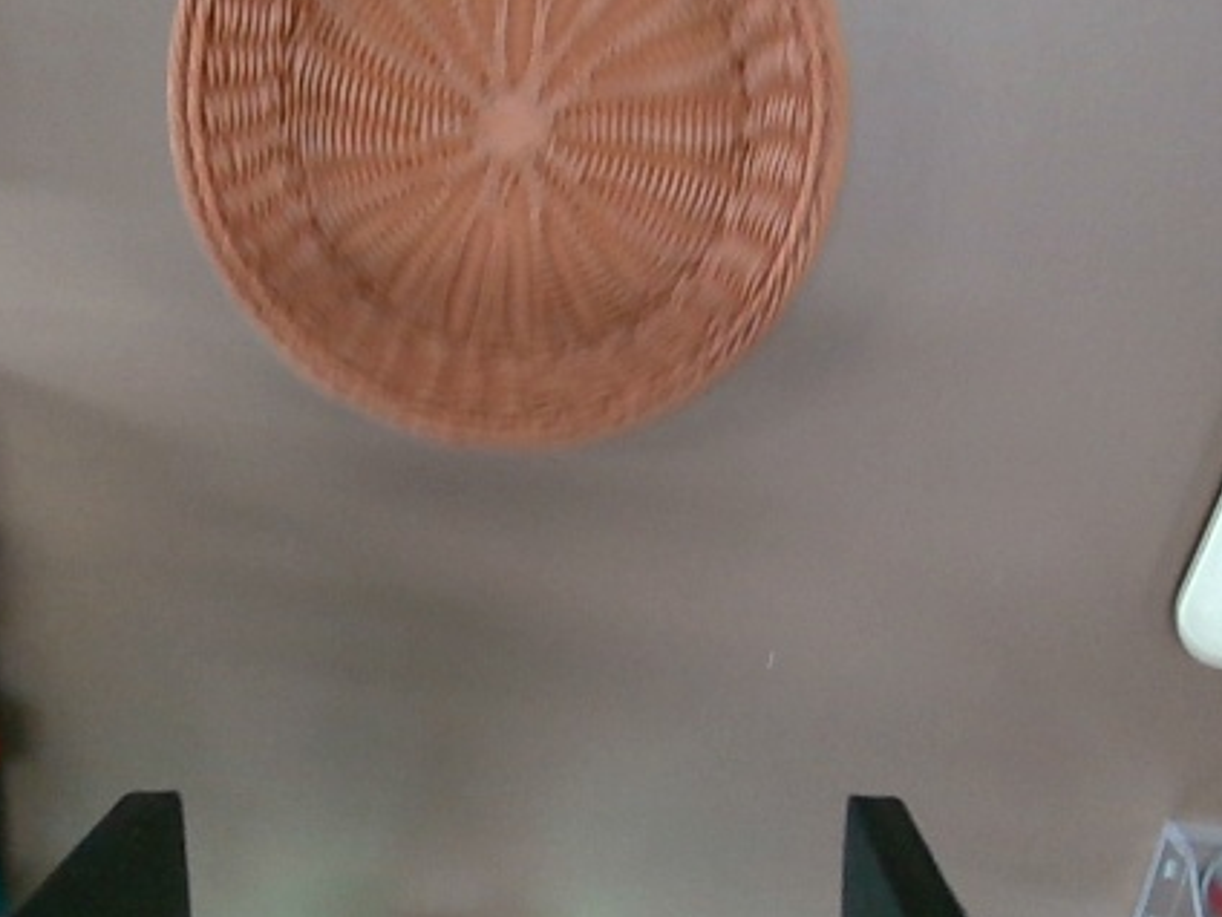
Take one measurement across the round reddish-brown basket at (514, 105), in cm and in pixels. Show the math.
Physical span ≈ 28.8 cm
Edge pixels: (171, 96), (845, 96)
Span in pixels = 845 - 171 = 674 px
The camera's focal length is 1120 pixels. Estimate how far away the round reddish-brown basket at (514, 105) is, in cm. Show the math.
Distance = focal length * physical span / span in pixels = 1120 * 28.8 / 674 = 47.9 cm
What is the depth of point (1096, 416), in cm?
57.5
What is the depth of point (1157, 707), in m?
0.63
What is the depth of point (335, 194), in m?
0.54
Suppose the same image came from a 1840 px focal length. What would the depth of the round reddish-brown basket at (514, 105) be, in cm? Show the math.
Distance = focal length * physical span / span in pixels = 1840 * 28.8 / 674 = 78.6 cm
